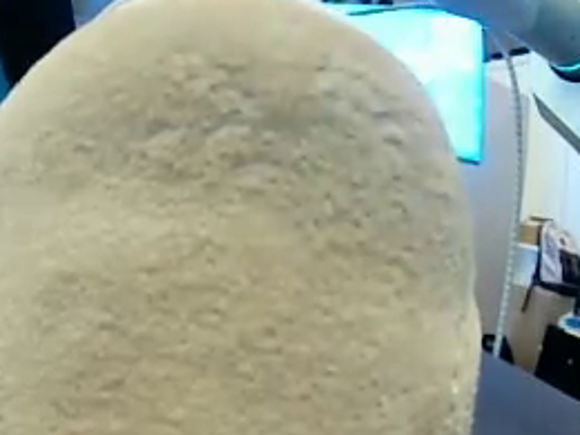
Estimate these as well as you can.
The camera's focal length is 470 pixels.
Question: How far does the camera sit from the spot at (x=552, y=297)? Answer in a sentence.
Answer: In this image, the depth of the spot at (x=552, y=297) is roughly 103.7 inches.

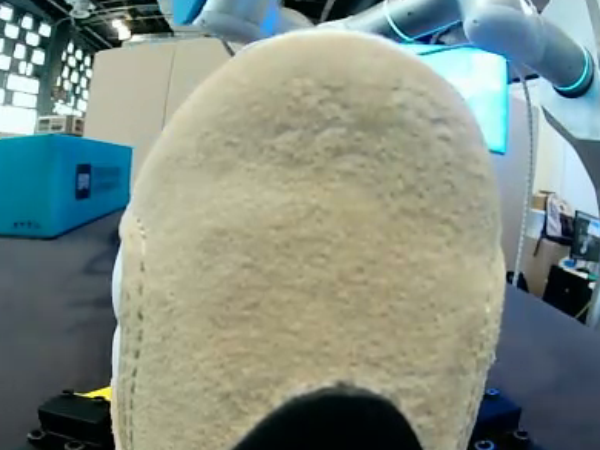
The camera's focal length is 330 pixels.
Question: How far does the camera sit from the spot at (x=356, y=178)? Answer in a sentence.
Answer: In this image, the depth of the spot at (x=356, y=178) is roughly 2.0 inches.

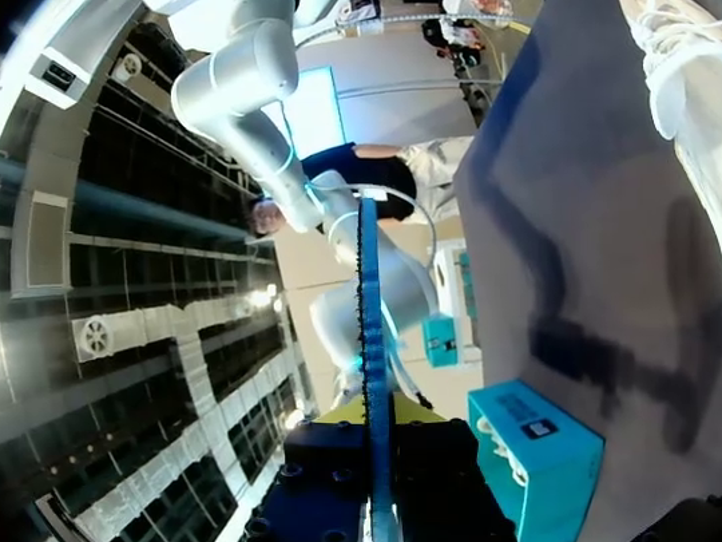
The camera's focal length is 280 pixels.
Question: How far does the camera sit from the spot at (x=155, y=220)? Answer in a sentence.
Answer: In this image, the depth of the spot at (x=155, y=220) is roughly 162.1 inches.

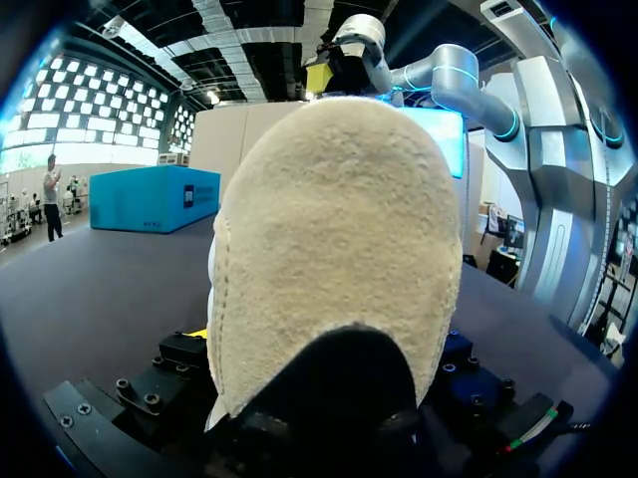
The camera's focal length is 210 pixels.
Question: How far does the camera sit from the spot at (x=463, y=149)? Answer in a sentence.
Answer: In this image, the depth of the spot at (x=463, y=149) is roughly 56.5 inches.

